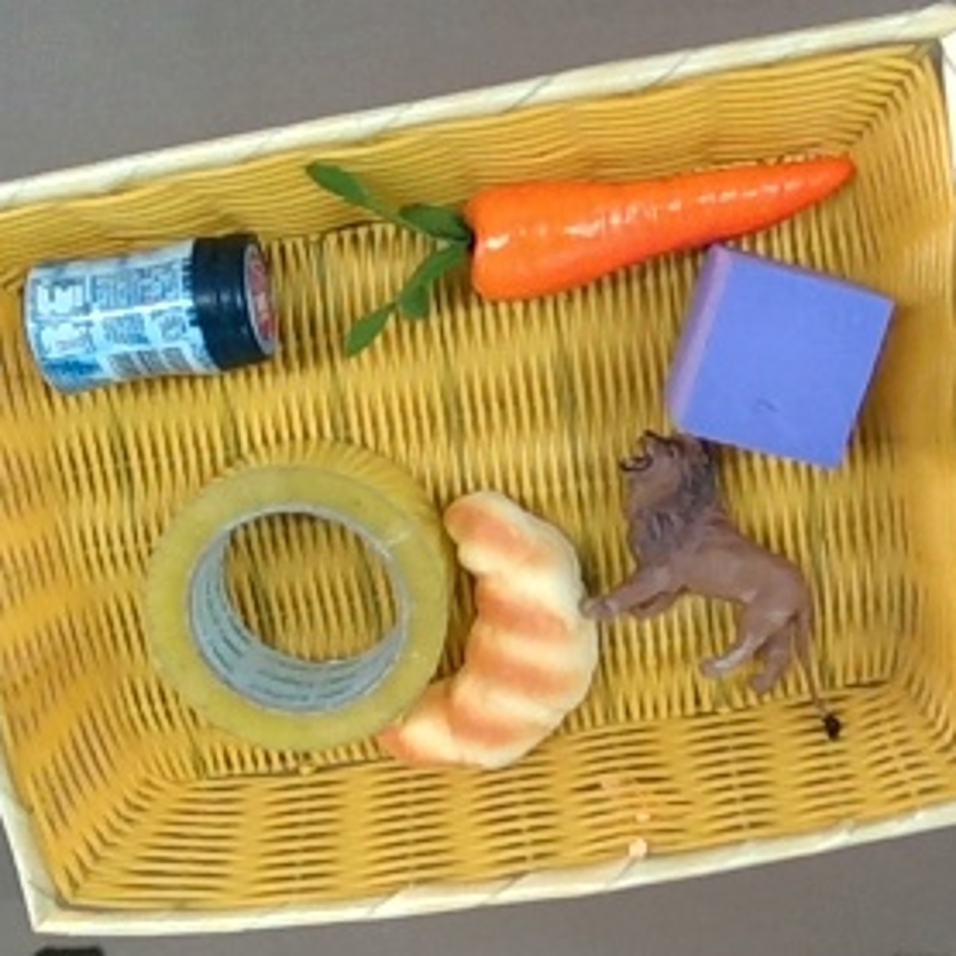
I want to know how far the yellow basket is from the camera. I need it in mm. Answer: 553 mm
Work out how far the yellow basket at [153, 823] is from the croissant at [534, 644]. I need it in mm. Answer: 186 mm
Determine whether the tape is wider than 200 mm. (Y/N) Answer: N
